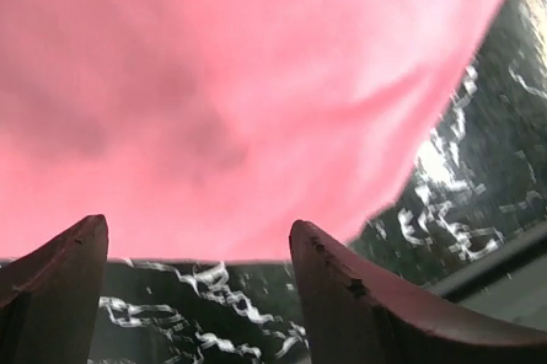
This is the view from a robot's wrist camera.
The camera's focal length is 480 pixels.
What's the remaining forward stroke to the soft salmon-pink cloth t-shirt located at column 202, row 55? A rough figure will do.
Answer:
5cm
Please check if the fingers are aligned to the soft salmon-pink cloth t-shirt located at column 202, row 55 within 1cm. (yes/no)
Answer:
No
